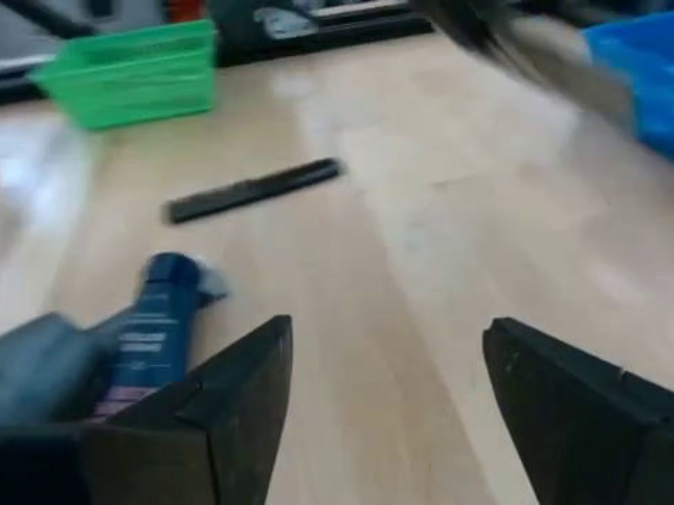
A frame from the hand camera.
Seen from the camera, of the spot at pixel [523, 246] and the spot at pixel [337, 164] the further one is the spot at pixel [337, 164].
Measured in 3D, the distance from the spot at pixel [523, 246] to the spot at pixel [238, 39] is 16 in.
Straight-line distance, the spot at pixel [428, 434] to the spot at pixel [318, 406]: 2 in.
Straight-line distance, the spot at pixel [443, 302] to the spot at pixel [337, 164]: 6 in.
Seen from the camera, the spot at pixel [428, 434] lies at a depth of 7 in.
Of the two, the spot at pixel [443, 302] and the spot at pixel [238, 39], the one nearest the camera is the spot at pixel [443, 302].
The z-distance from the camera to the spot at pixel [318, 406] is 8 in.
